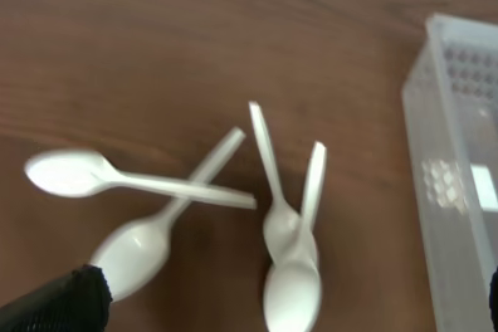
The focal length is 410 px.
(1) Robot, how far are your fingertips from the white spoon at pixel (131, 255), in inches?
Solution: roughly 8.2 inches
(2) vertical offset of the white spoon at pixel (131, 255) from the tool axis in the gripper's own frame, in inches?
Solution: down: 4.5 inches
